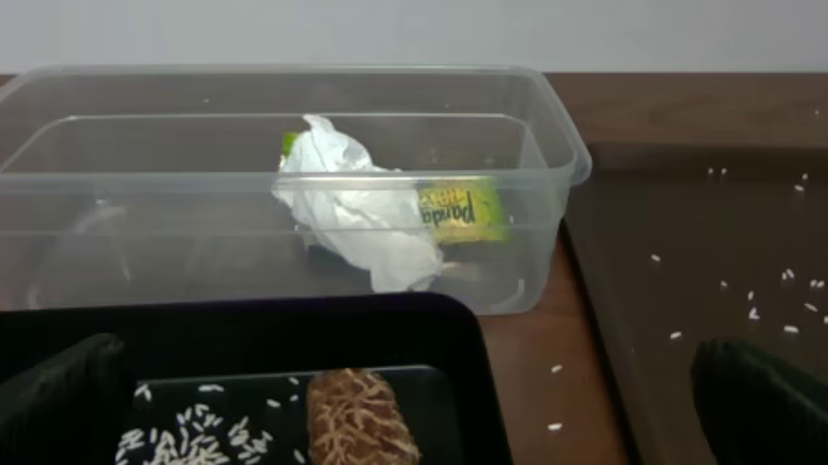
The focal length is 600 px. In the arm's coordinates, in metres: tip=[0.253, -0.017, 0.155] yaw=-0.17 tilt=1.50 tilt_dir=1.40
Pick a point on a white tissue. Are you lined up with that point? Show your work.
White tissue: at (391, 249)
Where the gripper would land if it went straight down: below the image
Offset right in the image ~ -0.010 m
Offset up in the image ~ 0.163 m
Image right, in the arm's axes = (cos(yaw), sin(yaw)) = (cos(-0.17), sin(-0.17)) = (0.986, -0.169)
Image up, in the arm's axes = (-sin(yaw), cos(yaw)) = (0.169, 0.986)
Move = offset right * image right + offset up * image up = -0.010 * (0.986, -0.169) + 0.163 * (0.169, 0.986) = (0.018, 0.162) m
Goal = tip + move = (0.253, -0.017) + (0.018, 0.162) = (0.271, 0.145) m
Distance to move = sqrt(0.018**2 + 0.162**2) = 0.163 m
Lined up (within 0.02 m)? 0.163 >= 0.02, so no
